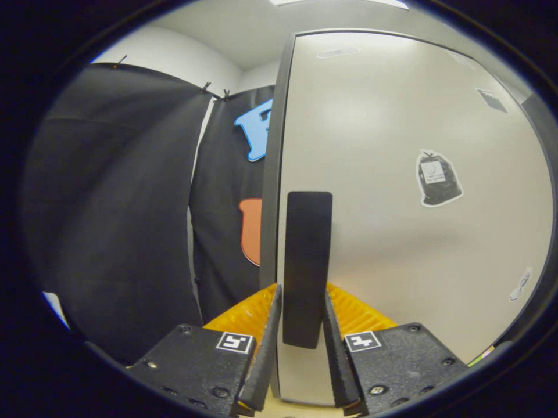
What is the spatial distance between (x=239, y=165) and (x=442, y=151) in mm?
786

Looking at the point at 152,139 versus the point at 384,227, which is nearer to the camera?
the point at 384,227

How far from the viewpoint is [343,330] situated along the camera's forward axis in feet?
0.224

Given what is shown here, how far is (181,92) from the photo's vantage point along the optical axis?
0.737 m

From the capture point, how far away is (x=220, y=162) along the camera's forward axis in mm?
839

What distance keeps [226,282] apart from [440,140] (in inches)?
34.14

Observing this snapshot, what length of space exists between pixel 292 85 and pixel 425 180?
19.8 centimetres

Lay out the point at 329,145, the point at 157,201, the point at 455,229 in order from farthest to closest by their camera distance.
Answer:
the point at 157,201, the point at 329,145, the point at 455,229

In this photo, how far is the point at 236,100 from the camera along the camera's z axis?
0.893 metres

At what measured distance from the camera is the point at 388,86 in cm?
12.9

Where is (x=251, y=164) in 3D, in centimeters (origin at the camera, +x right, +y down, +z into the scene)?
(-12.1, -22.4, 79.6)

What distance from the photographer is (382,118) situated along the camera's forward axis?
13.4 cm

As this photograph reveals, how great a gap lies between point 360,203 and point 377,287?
83 mm

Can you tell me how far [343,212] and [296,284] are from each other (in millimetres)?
76

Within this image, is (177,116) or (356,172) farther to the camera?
(177,116)

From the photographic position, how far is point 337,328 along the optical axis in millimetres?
72

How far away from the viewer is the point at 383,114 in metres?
0.134

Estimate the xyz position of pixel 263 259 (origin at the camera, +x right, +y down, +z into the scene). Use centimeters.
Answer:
(-1.8, 6.2, 19.6)

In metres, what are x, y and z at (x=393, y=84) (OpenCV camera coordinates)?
(0.116, -0.152, 0.126)

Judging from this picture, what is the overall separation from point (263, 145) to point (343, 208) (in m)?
0.717

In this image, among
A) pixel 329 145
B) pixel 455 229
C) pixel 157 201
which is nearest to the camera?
pixel 455 229

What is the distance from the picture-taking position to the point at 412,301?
110 millimetres

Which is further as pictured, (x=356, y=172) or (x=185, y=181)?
(x=185, y=181)
